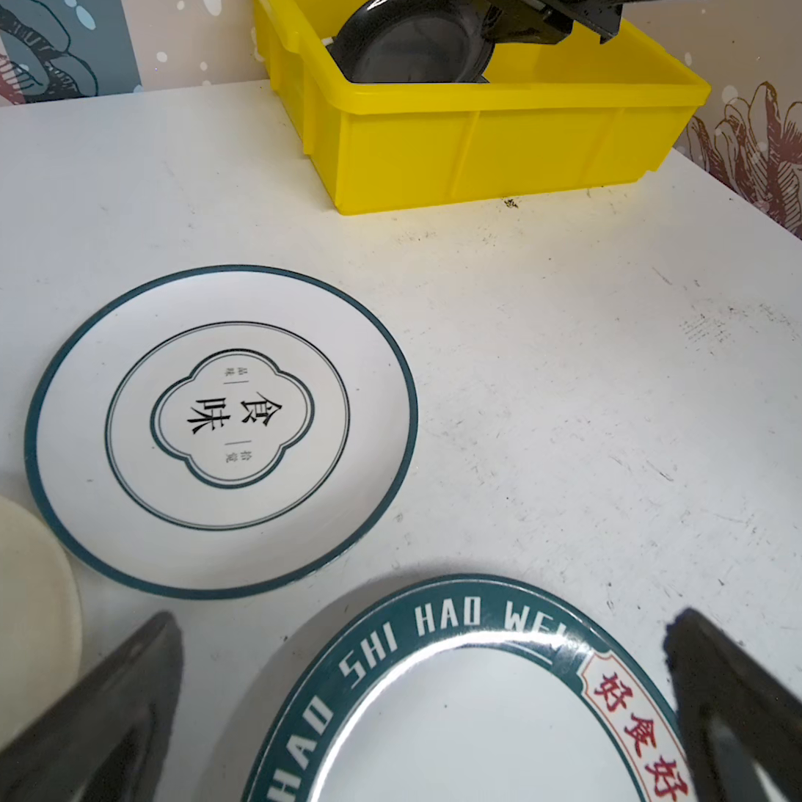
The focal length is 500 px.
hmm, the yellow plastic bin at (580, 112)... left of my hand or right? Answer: right
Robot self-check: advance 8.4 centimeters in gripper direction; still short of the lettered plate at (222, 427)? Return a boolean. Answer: true
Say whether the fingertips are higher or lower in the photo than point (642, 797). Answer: higher
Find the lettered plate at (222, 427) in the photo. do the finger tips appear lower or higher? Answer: lower
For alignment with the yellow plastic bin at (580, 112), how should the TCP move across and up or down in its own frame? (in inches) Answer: 5.2 inches to the right, 2.7 inches up
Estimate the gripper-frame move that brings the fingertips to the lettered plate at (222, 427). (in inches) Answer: 3.9 inches to the left, 2.3 inches down, 5.9 inches forward
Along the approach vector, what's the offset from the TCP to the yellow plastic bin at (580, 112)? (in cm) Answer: around 37.4 centimeters
